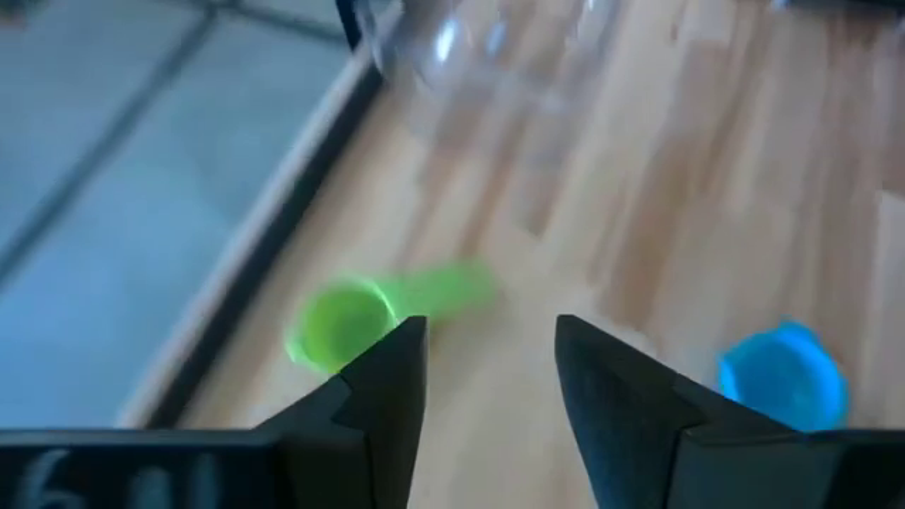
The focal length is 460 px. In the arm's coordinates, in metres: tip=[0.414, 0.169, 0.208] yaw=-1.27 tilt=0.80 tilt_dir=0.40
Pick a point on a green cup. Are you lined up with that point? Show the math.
Green cup: pixel (359, 308)
Spot straight below the gripper: (505, 428)
Offset right in the picture ≈ -0.097 m
Offset up in the picture ≈ 0.077 m
Picture right, in the arm's axes = (cos(yaw), sin(yaw)) = (cos(-1.27), sin(-1.27)) = (0.296, -0.955)
Picture up, in the arm's axes = (-sin(yaw), cos(yaw)) = (0.955, 0.296)
Move = offset right × picture right + offset up × picture up = -0.097 × (0.296, -0.955) + 0.077 × (0.955, 0.296) = (0.045, 0.115) m
New position = tip + move = (0.414, 0.169) + (0.045, 0.115) = (0.459, 0.284) m
Length of the move = √(0.045² + 0.115²) = 0.123 m
Lined up (within 0.02 m)? 0.123 ≥ 0.02, so no
